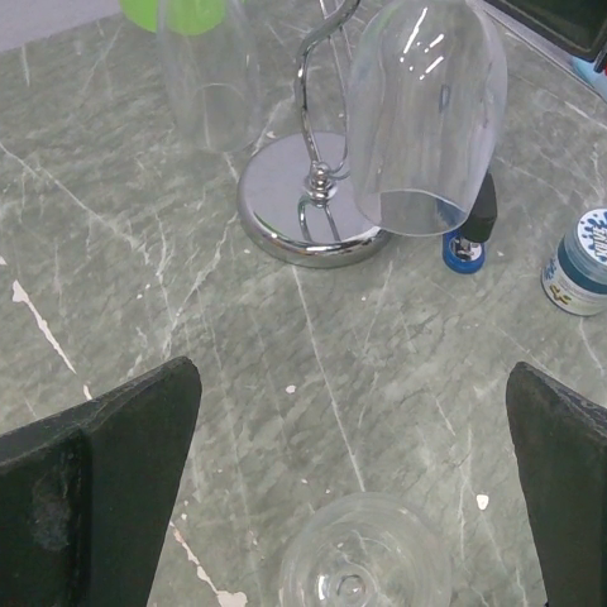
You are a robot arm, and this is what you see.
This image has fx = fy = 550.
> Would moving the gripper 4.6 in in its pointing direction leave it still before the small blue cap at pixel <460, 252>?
Yes.
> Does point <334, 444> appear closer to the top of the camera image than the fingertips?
No.
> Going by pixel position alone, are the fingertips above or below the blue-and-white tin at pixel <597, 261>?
Below.
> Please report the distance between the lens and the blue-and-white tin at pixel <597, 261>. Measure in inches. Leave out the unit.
16.3
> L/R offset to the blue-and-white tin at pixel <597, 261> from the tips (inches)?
6.8 right
